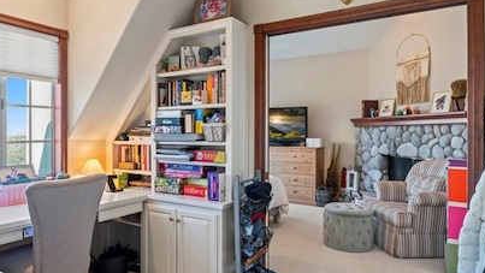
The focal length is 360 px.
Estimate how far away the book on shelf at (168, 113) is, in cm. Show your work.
Edge pixels: (155, 113), (181, 113)
Real span ≈ 21.3 cm
Apparent span = 181 - 155 = 26 px
Distance from the camera = focal length × real span / apparent span = 360 × 21.3 / 26 = 294.9 cm
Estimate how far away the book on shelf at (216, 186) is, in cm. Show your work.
Edge pixels: (216, 171), (216, 201)
Real span ≈ 21.9 cm
Apparent span = 201 - 171 = 30 px
Distance from the camera = focal length × real span / apparent span = 360 × 21.9 / 30 = 262.8 cm
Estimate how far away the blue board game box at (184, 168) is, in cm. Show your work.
Edge pixels: (160, 169), (203, 170)
Real span ≈ 34.9 cm
Apparent span = √((203 - 160)² + (170 - 169)²) = 43 px
Distance from the camera = focal length × real span / apparent span = 360 × 34.9 / 43 = 292.2 cm
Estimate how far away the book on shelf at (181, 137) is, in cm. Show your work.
Edge pixels: (153, 137), (203, 137)
Real span ≈ 39.6 cm
Apparent span = 203 - 153 = 50 px
Distance from the camera = focal length × real span / apparent span = 360 × 39.6 / 50 = 285.1 cm
